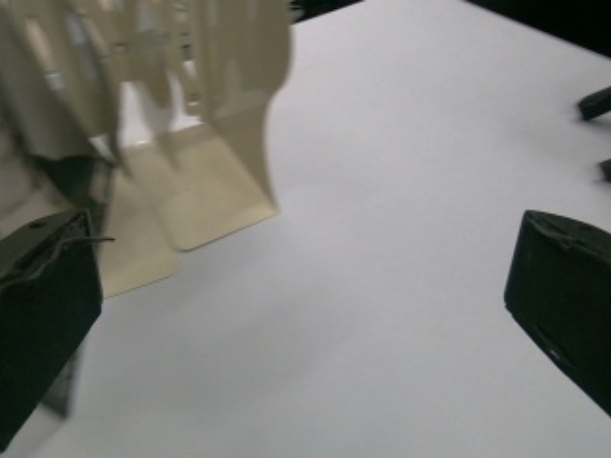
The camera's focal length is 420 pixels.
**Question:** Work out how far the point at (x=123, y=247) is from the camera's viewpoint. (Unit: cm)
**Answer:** 29.4cm.

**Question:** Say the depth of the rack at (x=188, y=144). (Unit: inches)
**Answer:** 14.7in.

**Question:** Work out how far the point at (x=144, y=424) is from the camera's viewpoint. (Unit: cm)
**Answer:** 22.2cm.

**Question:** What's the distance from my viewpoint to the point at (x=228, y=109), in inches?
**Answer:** 13.2in.

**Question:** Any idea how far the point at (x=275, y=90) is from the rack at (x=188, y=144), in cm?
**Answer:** 14.2cm.

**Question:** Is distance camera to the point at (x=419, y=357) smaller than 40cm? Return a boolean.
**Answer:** True

